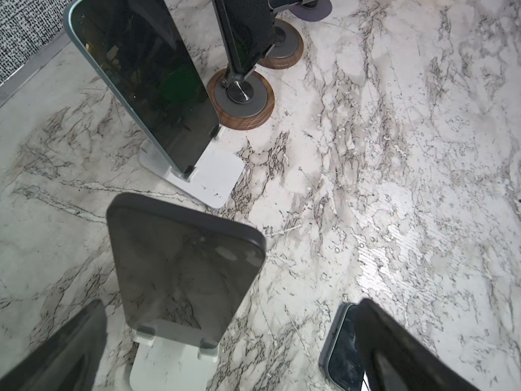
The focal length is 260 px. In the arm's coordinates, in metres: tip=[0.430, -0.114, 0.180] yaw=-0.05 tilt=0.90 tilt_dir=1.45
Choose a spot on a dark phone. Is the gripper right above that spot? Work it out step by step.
Dark phone: at (185, 270)
Spot straight below the gripper: (218, 309)
Gap right in the picture ≈ -0.018 m
Gap up in the picture ≈ 0.017 m
Picture right, in the arm's axes = (cos(yaw), sin(yaw)) = (cos(-0.05), sin(-0.05)) = (0.999, -0.050)
Picture up, in the arm's axes = (-sin(yaw), cos(yaw)) = (0.050, 0.999)
Move = gap right · picture right + gap up · picture up = -0.018 · (0.999, -0.050) + 0.017 · (0.050, 0.999) = (-0.017, 0.018) m
Goal = tip + move = (0.430, -0.114) + (-0.017, 0.018) = (0.413, -0.096) m
Distance to move = √((-0.017)² + 0.018²) = 0.025 m
Lined up (within 0.02 m)? 0.025 ≥ 0.02, so no
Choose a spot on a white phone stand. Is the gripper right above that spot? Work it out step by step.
White phone stand: at (169, 363)
Spot straight below the gripper: (218, 309)
Gap right in the picture ≈ -0.037 m
Gap up in the picture ≈ -0.045 m
Picture right, in the arm's axes = (cos(yaw), sin(yaw)) = (cos(-0.05), sin(-0.05)) = (0.999, -0.050)
Picture up, in the arm's axes = (-sin(yaw), cos(yaw)) = (0.050, 0.999)
Move = gap right · picture right + gap up · picture up = -0.037 · (0.999, -0.050) + (-0.045) · (0.050, 0.999) = (-0.039, -0.043) m
Goal = tip + move = (0.430, -0.114) + (-0.039, -0.043) = (0.391, -0.157) m
Distance to move = √((-0.039)² + (-0.043)²) = 0.058 m
Lined up (within 0.02 m)? 0.058 ≥ 0.02, so no
